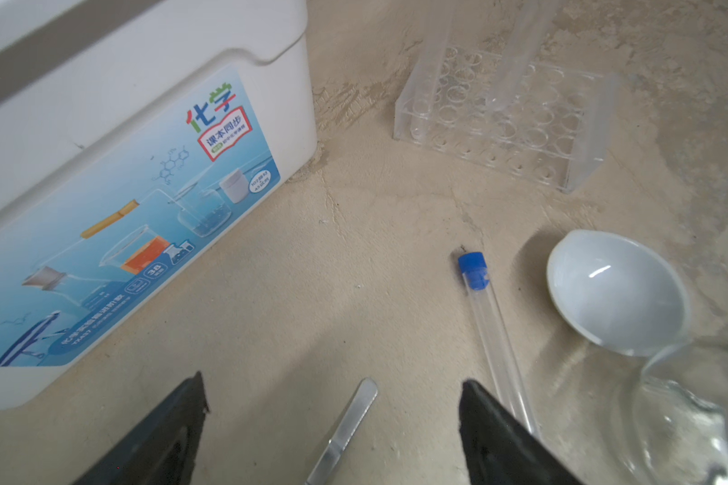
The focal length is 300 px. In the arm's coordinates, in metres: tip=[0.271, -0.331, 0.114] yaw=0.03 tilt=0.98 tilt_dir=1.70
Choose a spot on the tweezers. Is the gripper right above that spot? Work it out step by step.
Tweezers: pixel (341, 436)
Going straight down, the gripper lands at: (352, 402)
Error right in the image ~ -0.007 m
Error up in the image ~ -0.016 m
Image right, in the arm's axes = (cos(yaw), sin(yaw)) = (cos(0.03), sin(0.03)) = (1.000, 0.030)
Image up, in the arm's axes = (-sin(yaw), cos(yaw)) = (-0.030, 1.000)
Move = error right * image right + error up * image up = -0.007 * (1.000, 0.030) + (-0.016) * (-0.030, 1.000) = (-0.007, -0.016) m
Goal = tip + move = (0.271, -0.331) + (-0.007, -0.016) = (0.264, -0.347) m
Distance to move = sqrt((-0.007)**2 + (-0.016)**2) = 0.017 m
Lined up (within 0.02 m)? 0.017 < 0.02, so yes
